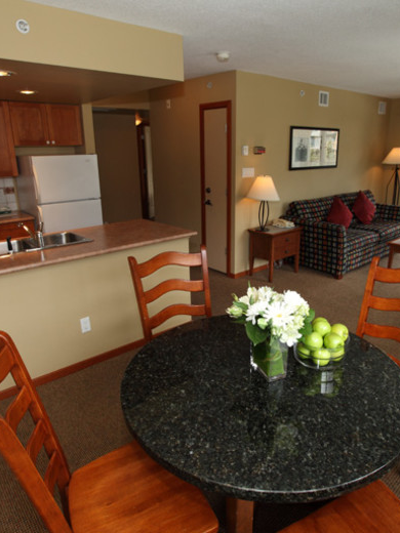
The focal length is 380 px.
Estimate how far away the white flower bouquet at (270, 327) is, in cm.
128.5
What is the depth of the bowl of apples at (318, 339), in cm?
147.2
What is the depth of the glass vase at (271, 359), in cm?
136.5
